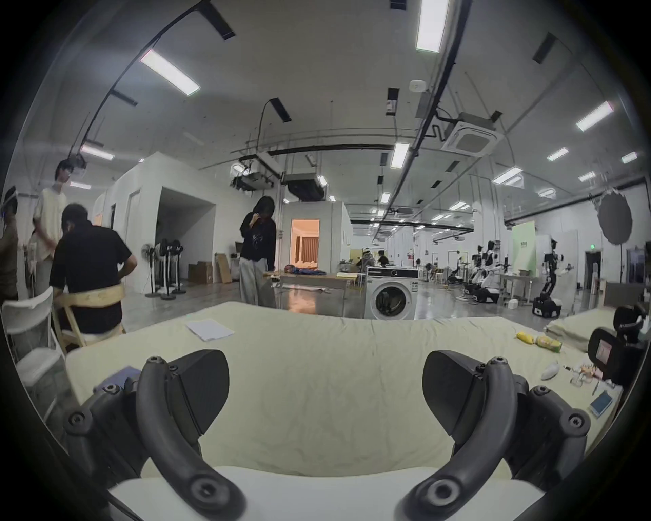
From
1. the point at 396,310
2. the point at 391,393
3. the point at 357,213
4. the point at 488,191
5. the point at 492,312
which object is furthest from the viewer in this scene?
the point at 357,213

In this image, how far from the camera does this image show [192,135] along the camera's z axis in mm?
5007

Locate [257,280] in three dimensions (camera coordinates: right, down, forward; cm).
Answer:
(-82.4, 23.7, 220.9)

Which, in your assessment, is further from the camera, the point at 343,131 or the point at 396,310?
the point at 343,131

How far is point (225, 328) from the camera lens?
76.3cm

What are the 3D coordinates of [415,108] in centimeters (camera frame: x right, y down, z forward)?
(259.0, -440.9, 399.1)

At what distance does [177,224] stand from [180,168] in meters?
2.455

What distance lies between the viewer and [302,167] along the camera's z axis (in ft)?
26.526

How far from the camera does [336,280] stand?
197.2 cm

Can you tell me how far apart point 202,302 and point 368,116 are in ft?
21.486

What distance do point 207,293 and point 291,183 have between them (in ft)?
13.750

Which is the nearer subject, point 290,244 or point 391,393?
point 391,393

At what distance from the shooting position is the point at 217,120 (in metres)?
4.539

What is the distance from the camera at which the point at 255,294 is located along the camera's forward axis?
223.8 cm

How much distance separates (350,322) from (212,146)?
8.455m

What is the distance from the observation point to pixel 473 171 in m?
5.520

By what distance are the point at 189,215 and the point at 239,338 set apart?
617.0 cm

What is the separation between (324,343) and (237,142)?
26.247 ft

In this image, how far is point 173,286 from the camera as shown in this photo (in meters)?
3.684

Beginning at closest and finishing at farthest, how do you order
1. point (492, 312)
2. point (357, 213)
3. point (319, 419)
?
point (319, 419) → point (492, 312) → point (357, 213)

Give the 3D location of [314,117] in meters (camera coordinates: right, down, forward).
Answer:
(-0.378, -4.511, 4.966)

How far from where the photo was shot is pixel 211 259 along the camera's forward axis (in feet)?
15.910

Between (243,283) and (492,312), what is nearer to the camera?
(243,283)
